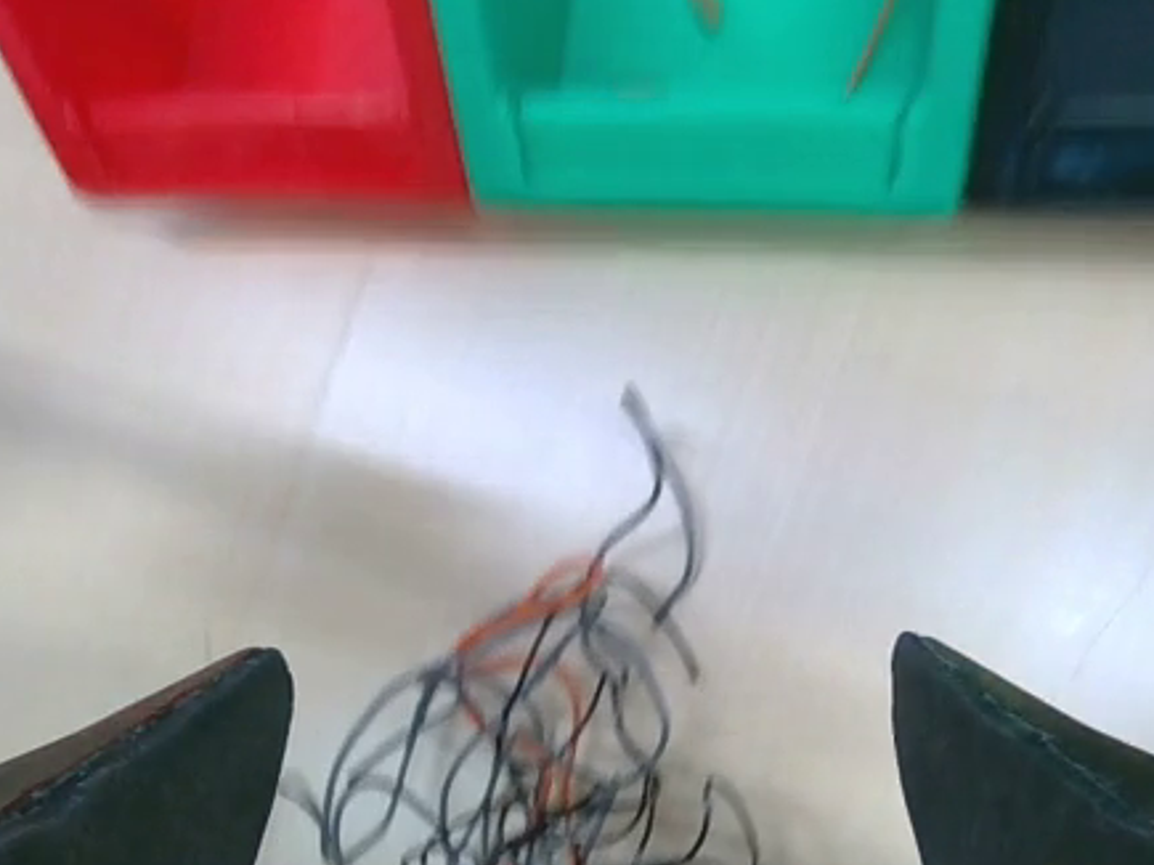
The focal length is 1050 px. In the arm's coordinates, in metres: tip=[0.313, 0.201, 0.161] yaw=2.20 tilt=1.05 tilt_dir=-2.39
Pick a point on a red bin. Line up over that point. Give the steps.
Red bin: at (202, 38)
Where the gripper would land: (720, 680)
Error right in the picture ≈ -0.145 m
Error up in the picture ≈ 0.191 m
Picture right, in the arm's axes = (cos(yaw), sin(yaw)) = (cos(2.20), sin(2.20)) = (-0.589, 0.808)
Picture up, in the arm's axes = (-sin(yaw), cos(yaw)) = (-0.808, -0.589)
Move = error right × picture right + error up × picture up = -0.145 × (-0.589, 0.808) + 0.191 × (-0.808, -0.589) = (-0.069, -0.230) m
New position = tip + move = (0.313, 0.201) + (-0.069, -0.230) = (0.244, -0.029) m
Distance to move = √((-0.069)² + (-0.230)²) = 0.240 m
Lined up before the move (within 0.02 m)? 0.240 ≥ 0.02, so no
